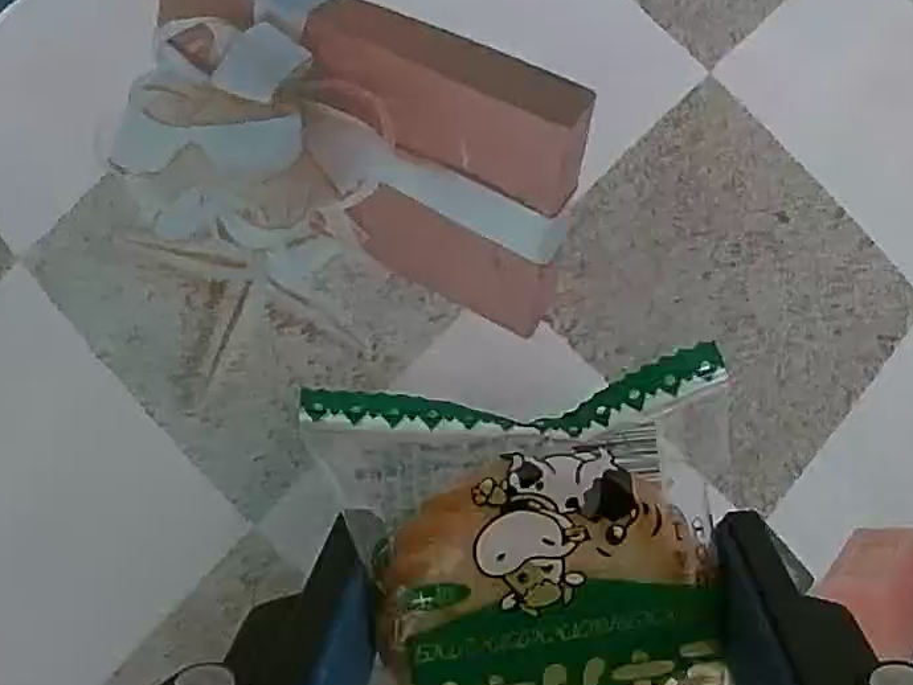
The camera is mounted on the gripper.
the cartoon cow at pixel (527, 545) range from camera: 103 millimetres.
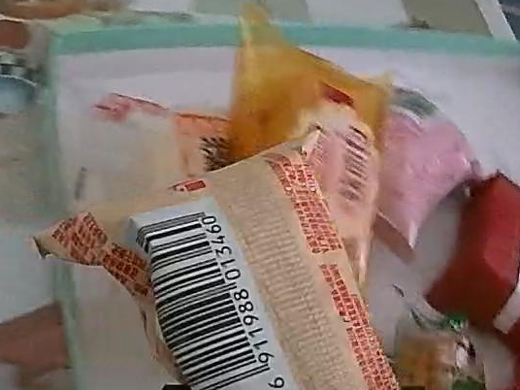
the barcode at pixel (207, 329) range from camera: 98 millimetres.
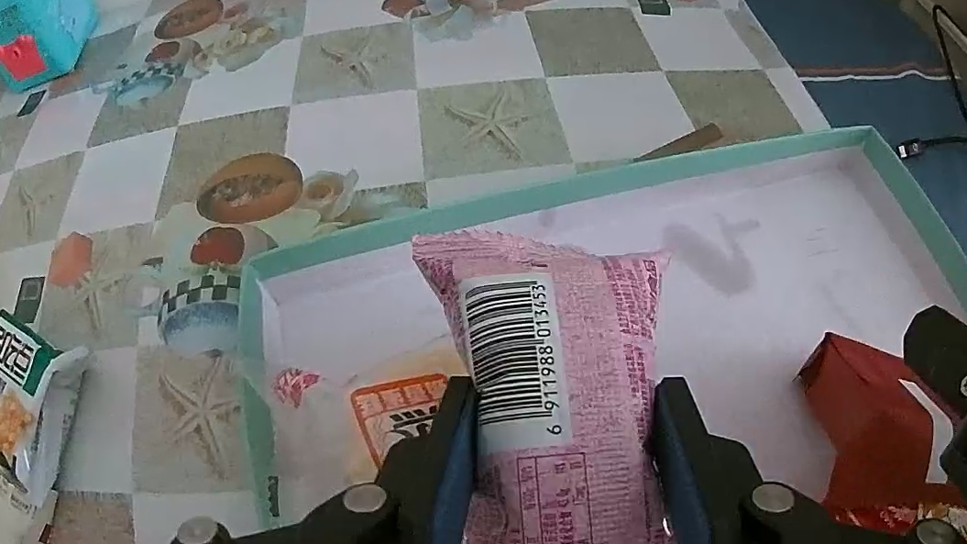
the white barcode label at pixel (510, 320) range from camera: 113 millimetres.
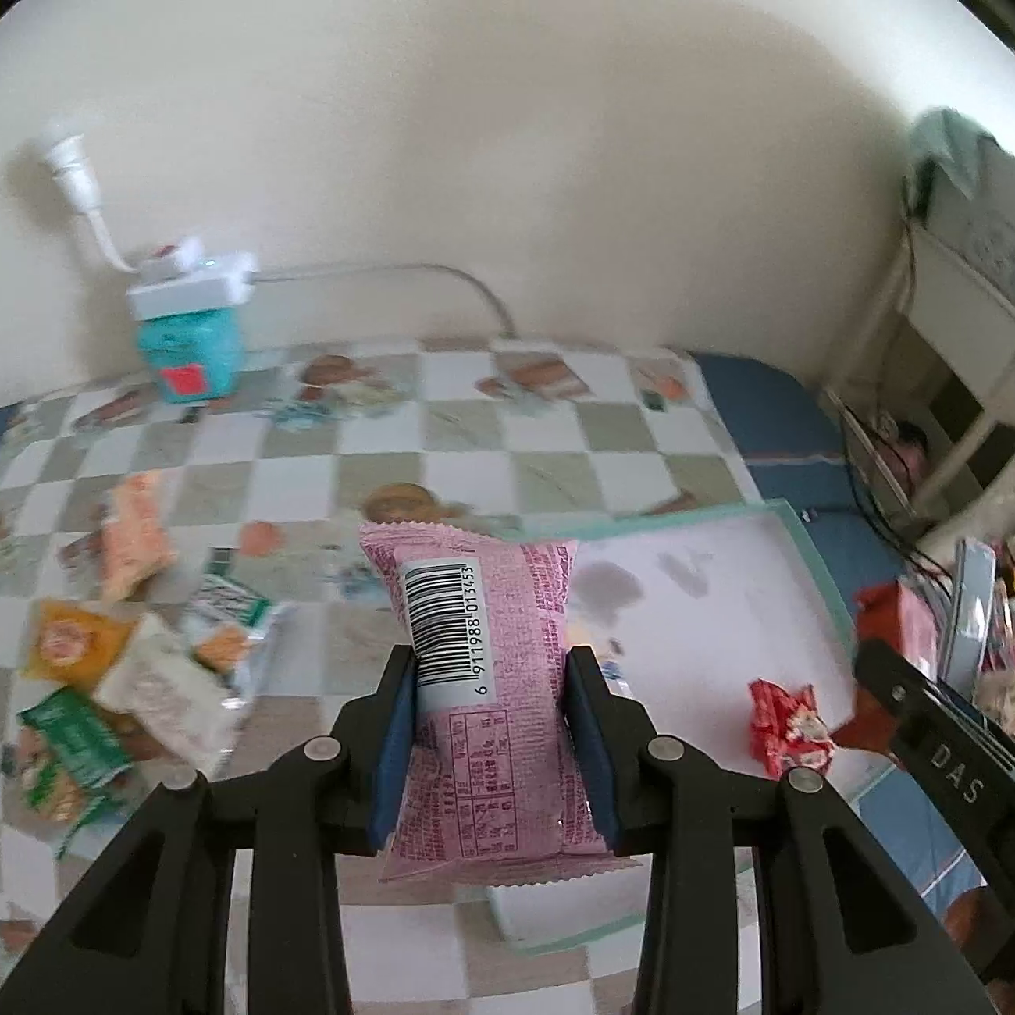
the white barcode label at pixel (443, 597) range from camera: 110 millimetres.
